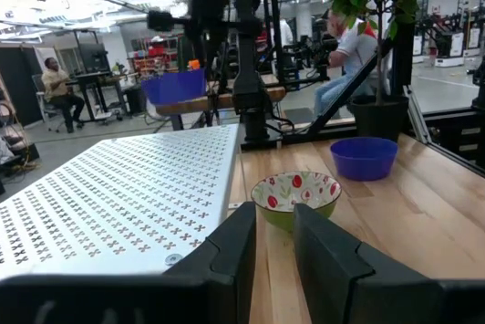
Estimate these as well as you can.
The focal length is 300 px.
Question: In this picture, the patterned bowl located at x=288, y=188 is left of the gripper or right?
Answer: right

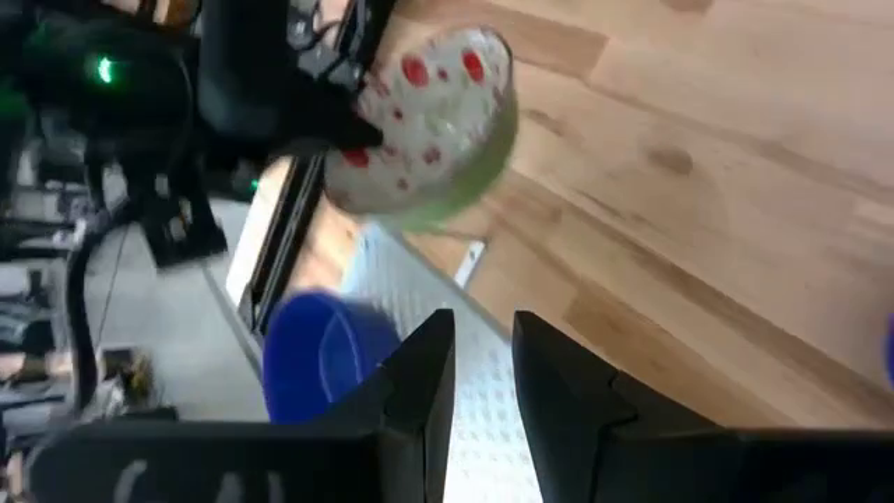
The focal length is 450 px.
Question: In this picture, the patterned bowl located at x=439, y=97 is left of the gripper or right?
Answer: left

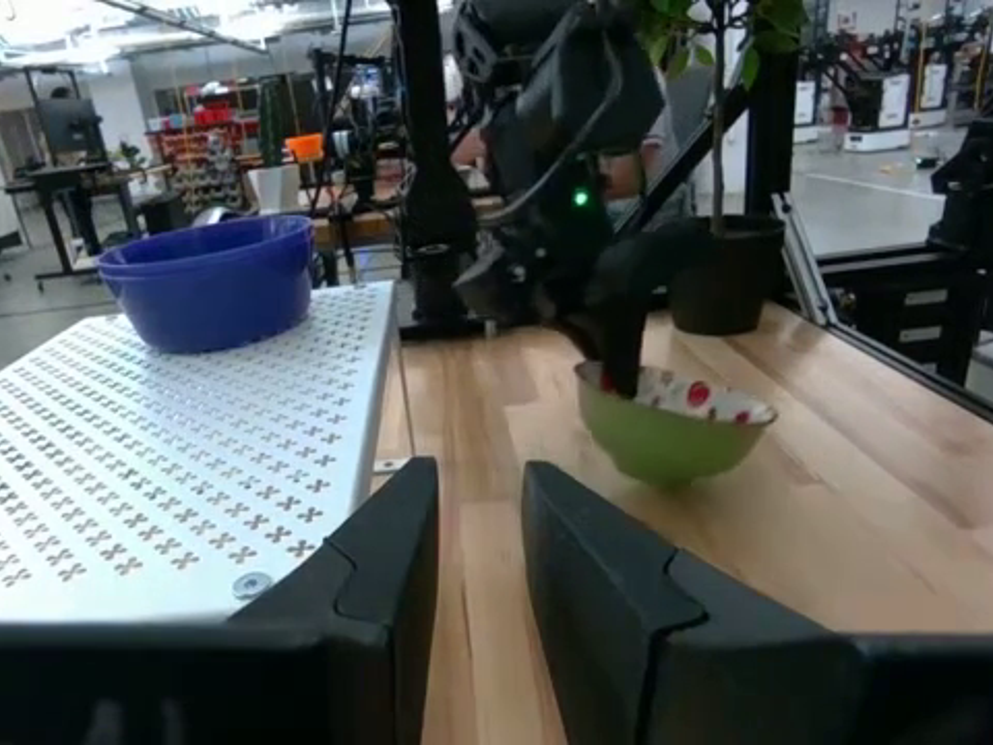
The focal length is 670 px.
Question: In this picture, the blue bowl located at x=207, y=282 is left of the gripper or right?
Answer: left

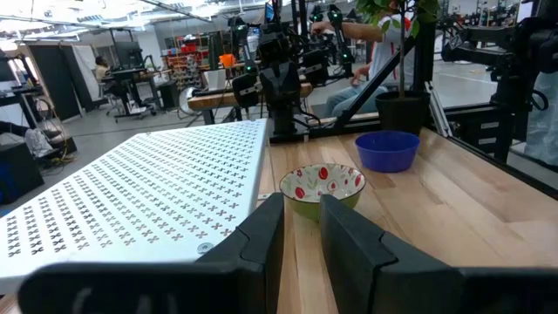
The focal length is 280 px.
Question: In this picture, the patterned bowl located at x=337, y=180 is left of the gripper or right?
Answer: right

